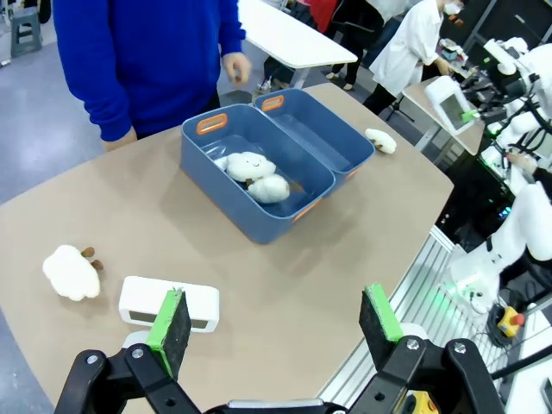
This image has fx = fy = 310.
Along the viewing direction, how far away is the spot at pixel (300, 72)?

approximately 1.42 meters

Can you tell how far the spot at pixel (511, 143) is from the camera?

approximately 1.52 meters

Work out how far the spot at pixel (326, 312) is from the camera's viewpoint.

approximately 0.52 meters

How much farther from the viewer is the spot at pixel (74, 128) than the spot at pixel (53, 223)?

approximately 1.25 meters

Looking at this photo, what's the depth of the spot at pixel (433, 21)?

approximately 1.44 meters

What's the range from the camera to the spot at pixel (35, 98)?

approximately 1.73 meters

Work out how far the spot at pixel (300, 72) is from the spot at pixel (74, 128).

approximately 1.46 meters

